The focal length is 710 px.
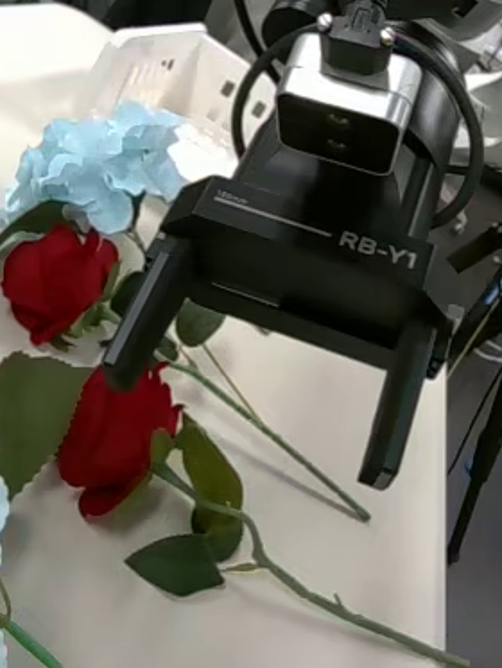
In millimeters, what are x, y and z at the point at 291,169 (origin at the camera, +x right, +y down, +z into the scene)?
(18, -74, 306)

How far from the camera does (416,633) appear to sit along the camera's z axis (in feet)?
1.551

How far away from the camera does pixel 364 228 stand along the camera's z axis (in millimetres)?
290

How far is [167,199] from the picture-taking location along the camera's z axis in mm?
504

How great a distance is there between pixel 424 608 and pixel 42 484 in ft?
0.885

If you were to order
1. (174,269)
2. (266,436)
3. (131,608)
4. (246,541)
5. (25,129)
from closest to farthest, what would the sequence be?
(174,269) → (131,608) → (246,541) → (266,436) → (25,129)

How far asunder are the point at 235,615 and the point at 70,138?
13.07 inches

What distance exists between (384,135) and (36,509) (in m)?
0.269

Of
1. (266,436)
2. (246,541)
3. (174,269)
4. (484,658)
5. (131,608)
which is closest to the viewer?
(174,269)

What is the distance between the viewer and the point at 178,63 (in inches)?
34.11

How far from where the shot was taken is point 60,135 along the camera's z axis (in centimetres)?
50.1

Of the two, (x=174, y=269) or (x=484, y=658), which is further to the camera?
(x=484, y=658)

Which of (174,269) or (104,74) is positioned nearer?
(174,269)

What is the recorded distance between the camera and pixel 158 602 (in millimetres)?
387

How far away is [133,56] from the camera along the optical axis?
73.2cm

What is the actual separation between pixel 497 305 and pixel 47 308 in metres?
0.942

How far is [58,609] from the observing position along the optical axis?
354mm

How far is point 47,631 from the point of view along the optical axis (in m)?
0.345

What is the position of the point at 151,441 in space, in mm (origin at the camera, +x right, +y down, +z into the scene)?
(-53, 57, 385)

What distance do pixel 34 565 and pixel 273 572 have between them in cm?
13.9

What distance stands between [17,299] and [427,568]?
0.346 metres

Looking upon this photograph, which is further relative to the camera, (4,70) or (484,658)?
(484,658)

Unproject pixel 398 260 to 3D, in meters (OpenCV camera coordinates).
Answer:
(0.059, -0.030, 0.281)
